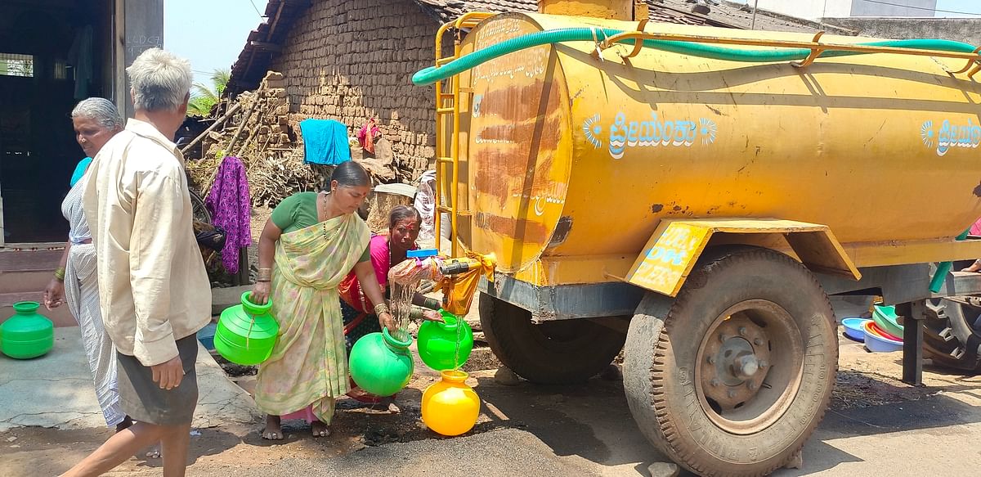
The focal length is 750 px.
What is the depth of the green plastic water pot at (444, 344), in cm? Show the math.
Edge pixels: (442, 310), (442, 370)
Actual size ~ 31.0 cm
Size in pixels = 370 - 310 = 60 px
Distance = focal length * actual size / size in pixels = 750 * 31.0 / 60 = 387.5 cm
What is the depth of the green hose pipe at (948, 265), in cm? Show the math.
Edge pixels: (966, 229), (933, 293)
Actual size ~ 44.0 cm
Size in pixels = sqrt((966 - 933)**2 + (293 - 229)**2) = 72 px
Distance = focal length * actual size / size in pixels = 750 * 44.0 / 72 = 458.3 cm
